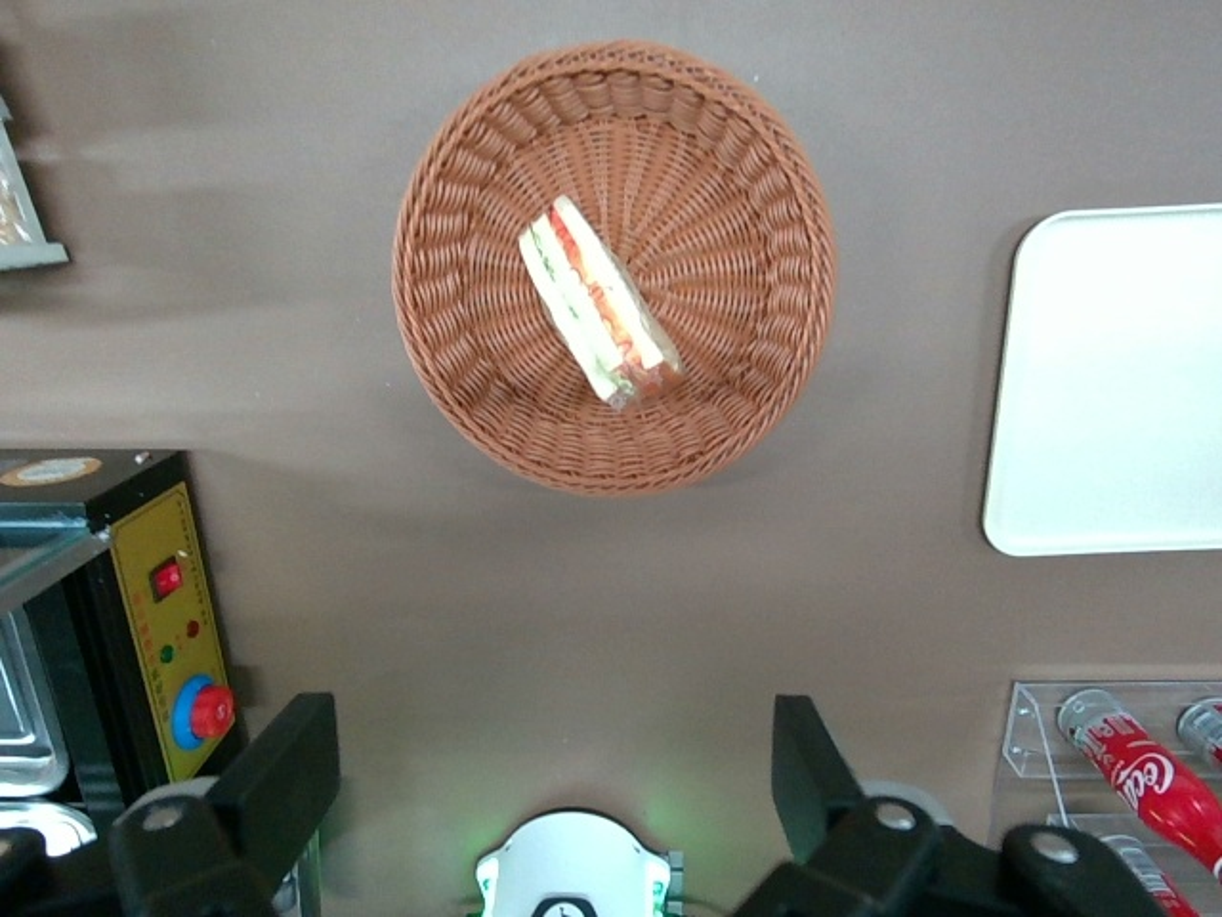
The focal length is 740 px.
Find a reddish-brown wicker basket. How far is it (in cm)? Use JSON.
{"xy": [459, 384], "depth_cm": 53.3}
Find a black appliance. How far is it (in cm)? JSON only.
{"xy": [161, 614], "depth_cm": 55.5}
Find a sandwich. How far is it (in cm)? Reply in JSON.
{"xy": [598, 302], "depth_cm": 45.7}
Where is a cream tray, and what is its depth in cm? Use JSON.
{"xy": [1117, 384], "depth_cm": 55.7}
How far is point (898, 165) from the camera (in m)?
0.515
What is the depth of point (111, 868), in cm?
9.6
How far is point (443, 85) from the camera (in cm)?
50.4
